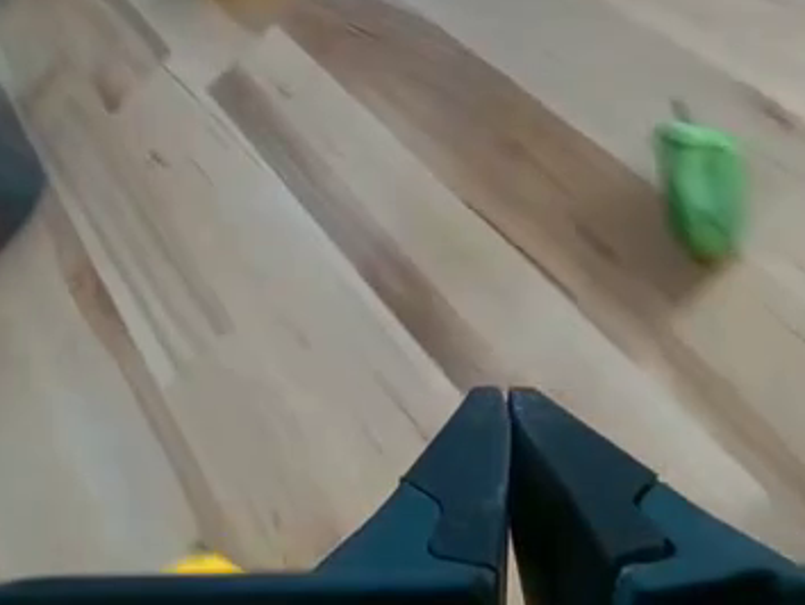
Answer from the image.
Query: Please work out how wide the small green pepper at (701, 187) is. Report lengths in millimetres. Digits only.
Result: 22
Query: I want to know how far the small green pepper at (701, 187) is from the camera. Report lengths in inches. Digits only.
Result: 8
